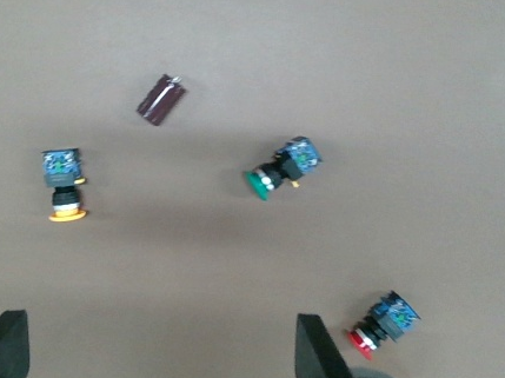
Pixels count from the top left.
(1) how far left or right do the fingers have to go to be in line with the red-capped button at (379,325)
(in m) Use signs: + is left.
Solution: -0.224
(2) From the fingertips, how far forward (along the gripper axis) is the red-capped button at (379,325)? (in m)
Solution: 0.336
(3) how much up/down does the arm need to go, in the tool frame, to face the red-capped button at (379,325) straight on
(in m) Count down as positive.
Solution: 0.174
